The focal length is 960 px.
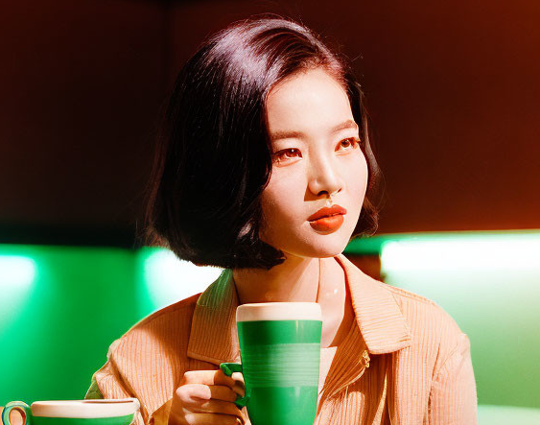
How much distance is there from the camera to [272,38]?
1313 millimetres

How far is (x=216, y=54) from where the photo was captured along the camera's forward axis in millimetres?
1283

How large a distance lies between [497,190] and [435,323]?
5.86 ft

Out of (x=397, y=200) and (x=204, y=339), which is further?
(x=397, y=200)

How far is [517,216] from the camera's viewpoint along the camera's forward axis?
3025mm

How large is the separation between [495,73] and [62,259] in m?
1.61

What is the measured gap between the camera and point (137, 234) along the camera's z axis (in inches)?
135

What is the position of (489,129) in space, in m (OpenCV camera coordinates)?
(0.69, -0.26, 3.06)

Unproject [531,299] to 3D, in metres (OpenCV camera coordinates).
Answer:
(0.82, 0.27, 3.05)

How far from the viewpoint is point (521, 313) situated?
3.07 meters

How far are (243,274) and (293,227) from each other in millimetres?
173

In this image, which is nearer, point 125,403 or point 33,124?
point 125,403

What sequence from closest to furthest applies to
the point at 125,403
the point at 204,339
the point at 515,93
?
1. the point at 125,403
2. the point at 204,339
3. the point at 515,93

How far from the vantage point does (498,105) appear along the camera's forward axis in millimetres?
3058

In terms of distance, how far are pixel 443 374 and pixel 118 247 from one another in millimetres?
2399

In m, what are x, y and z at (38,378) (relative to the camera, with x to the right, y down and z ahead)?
(-0.80, 0.57, 3.32)

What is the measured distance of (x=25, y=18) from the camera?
10.7ft

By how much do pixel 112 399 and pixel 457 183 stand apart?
6.73 feet

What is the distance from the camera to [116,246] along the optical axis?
11.6ft

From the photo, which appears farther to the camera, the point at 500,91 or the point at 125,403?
the point at 500,91

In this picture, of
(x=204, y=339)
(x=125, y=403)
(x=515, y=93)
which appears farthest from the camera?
(x=515, y=93)

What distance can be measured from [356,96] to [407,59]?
1839mm

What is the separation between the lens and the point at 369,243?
320 centimetres
